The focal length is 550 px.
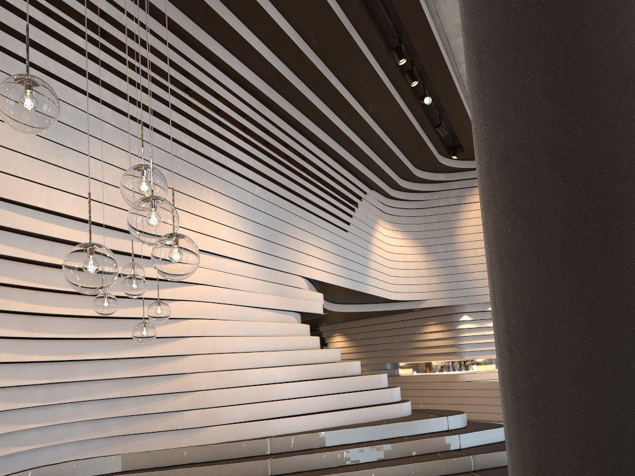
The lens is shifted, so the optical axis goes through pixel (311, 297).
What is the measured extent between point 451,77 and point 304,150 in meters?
2.61

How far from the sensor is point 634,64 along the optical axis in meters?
0.59

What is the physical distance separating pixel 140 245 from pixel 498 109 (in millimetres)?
4563

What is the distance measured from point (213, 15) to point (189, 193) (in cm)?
199

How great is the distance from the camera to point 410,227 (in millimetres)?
12798

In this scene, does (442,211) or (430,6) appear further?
(442,211)

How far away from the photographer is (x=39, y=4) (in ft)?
13.8

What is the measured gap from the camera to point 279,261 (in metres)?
7.30

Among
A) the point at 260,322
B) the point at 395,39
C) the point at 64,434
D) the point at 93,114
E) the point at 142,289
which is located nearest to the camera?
the point at 142,289

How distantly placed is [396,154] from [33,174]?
803cm

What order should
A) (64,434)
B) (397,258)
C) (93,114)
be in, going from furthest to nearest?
(397,258) → (64,434) → (93,114)

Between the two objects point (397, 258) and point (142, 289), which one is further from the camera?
point (397, 258)

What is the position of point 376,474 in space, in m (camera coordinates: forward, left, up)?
(5.48, -0.66, -1.78)

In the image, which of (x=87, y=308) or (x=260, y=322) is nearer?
(x=87, y=308)

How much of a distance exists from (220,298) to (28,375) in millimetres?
2113

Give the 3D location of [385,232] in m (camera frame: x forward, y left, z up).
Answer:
(12.25, -1.66, 1.46)

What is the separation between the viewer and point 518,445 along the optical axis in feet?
2.29

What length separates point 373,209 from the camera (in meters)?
11.6

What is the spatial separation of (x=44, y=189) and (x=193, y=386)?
2341 mm

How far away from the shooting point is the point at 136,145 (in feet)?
16.2

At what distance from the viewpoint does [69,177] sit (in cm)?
420

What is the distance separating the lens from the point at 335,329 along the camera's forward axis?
16377mm

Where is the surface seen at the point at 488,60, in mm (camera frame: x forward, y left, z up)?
(724, -235, 314)
